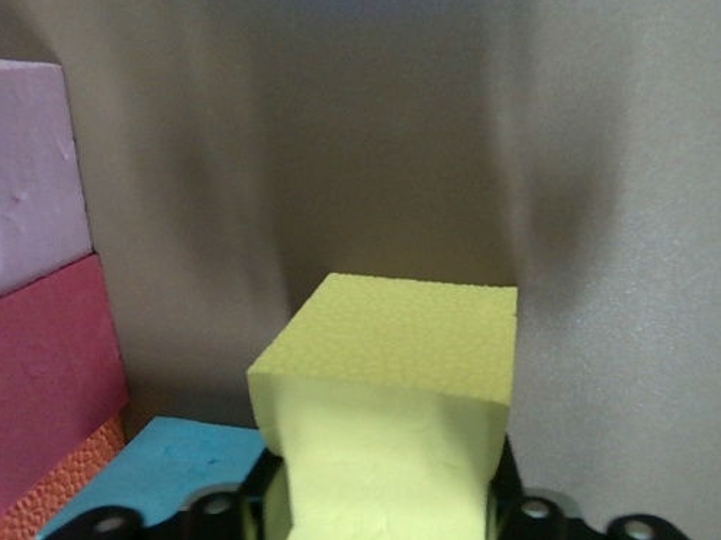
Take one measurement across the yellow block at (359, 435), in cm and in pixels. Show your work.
True size ≈ 5.6 cm
Endpoints: (261, 428), (501, 447)
Size in pixels = √((501 - 261)² + (447 - 428)²) = 241 px
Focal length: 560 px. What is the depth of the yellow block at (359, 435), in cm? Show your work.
Distance = focal length × true size / size in pixels = 560 × 5.6 / 241 = 13.0 cm
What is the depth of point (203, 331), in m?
0.197
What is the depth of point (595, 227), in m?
0.162
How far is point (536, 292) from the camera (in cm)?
17.1
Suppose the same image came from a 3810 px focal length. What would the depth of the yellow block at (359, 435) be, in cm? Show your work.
Distance = focal length × true size / size in pixels = 3810 × 5.6 / 241 = 88.5 cm
